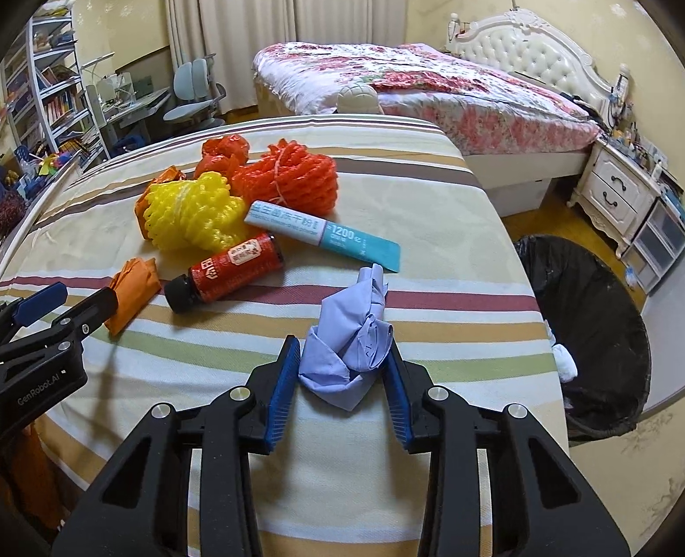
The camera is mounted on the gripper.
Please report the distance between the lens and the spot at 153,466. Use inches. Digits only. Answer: 1.6
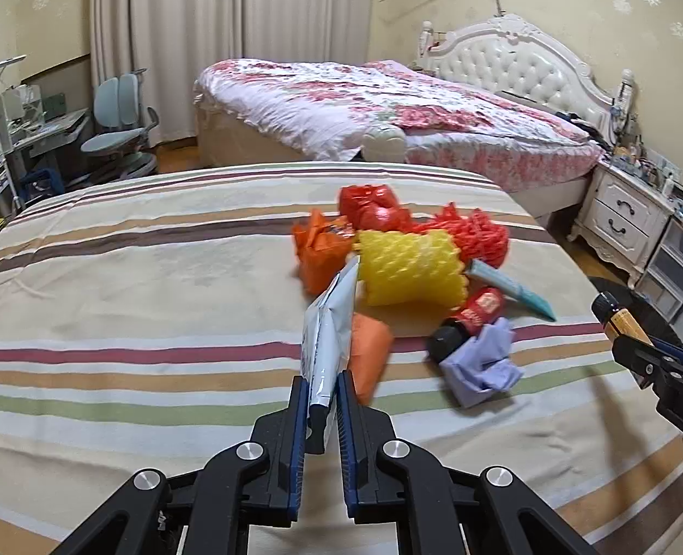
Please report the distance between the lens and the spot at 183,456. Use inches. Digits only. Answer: 5.2
